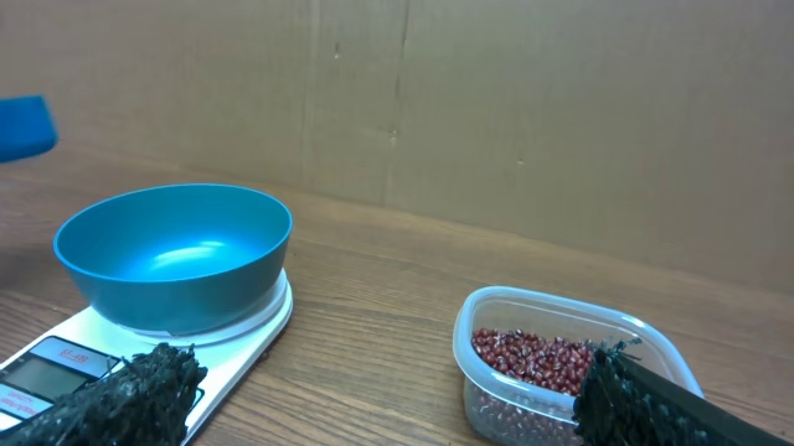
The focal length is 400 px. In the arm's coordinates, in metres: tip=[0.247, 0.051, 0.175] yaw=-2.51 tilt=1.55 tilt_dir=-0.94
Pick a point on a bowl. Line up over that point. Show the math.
Bowl: at (169, 252)
Spot straight below the gripper: below the image
Offset right in the image ≈ -0.201 m
Offset up in the image ≈ 0.257 m
Image right, in the arm's axes = (cos(yaw), sin(yaw)) = (cos(-2.51), sin(-2.51)) = (-0.807, -0.590)
Image up, in the arm's axes = (-sin(yaw), cos(yaw)) = (0.590, -0.807)
Move = offset right × image right + offset up × image up = -0.201 × (-0.807, -0.590) + 0.257 × (0.590, -0.807) = (0.314, -0.089) m
Goal = tip + move = (0.247, 0.051) + (0.314, -0.089) = (0.561, -0.038) m
Distance to move = √(0.314² + (-0.089)²) = 0.326 m
Lined up before the move (within 0.02 m)? 0.326 ≥ 0.02, so no
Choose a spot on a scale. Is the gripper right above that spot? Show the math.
Scale: at (62, 363)
Spot straight below the gripper: below the image
Offset right in the image ≈ -0.220 m
Offset up in the image ≈ 0.138 m
Image right, in the arm's axes = (cos(yaw), sin(yaw)) = (cos(-2.51), sin(-2.51)) = (-0.807, -0.590)
Image up, in the arm's axes = (-sin(yaw), cos(yaw)) = (0.590, -0.807)
Move = offset right × image right + offset up × image up = -0.220 × (-0.807, -0.590) + 0.138 × (0.590, -0.807) = (0.259, 0.018) m
Goal = tip + move = (0.247, 0.051) + (0.259, 0.018) = (0.506, 0.069) m
Distance to move = √(0.259² + 0.018²) = 0.260 m
Lined up (within 0.02 m)? 0.260 ≥ 0.02, so no
